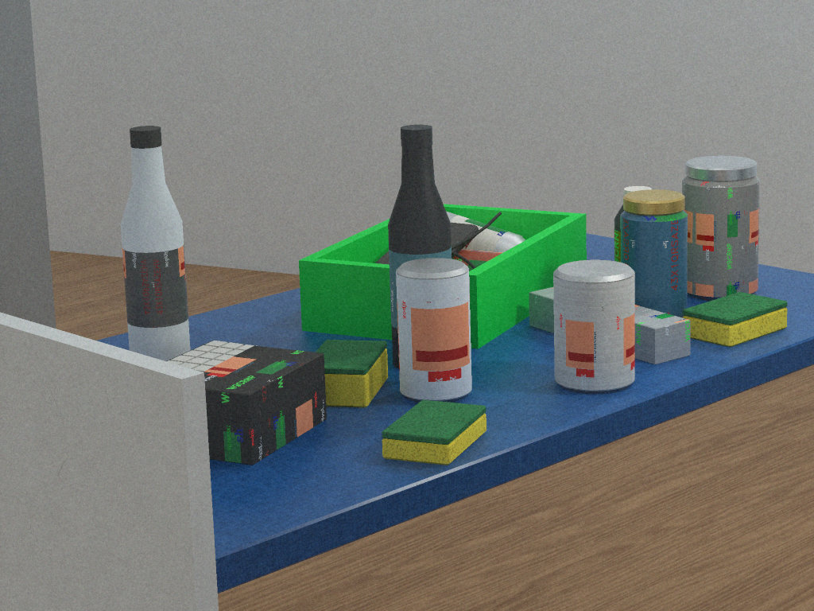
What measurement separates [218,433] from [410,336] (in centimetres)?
22.0

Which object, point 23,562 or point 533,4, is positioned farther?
point 533,4

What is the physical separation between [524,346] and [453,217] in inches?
11.71

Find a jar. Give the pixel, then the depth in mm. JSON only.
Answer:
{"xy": [722, 226], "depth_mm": 2056}

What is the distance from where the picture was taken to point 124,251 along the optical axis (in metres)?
1.90

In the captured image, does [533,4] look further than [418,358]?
Yes

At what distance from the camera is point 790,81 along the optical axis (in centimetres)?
430.8

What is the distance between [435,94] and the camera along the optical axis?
15.500 ft

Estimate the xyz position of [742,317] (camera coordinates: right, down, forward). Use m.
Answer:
(0.329, 0.011, 1.916)

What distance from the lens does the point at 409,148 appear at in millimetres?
1829

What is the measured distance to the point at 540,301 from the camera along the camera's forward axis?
198.8 centimetres

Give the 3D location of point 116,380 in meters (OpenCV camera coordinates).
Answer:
(-0.212, 0.055, 1.425)

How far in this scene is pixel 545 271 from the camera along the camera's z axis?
6.830ft

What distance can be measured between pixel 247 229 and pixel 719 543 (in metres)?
2.19

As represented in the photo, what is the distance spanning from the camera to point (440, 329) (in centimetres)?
174.6

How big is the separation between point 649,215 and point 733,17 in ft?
8.25

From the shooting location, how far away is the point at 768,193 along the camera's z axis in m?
4.39

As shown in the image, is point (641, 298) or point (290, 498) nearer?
point (290, 498)
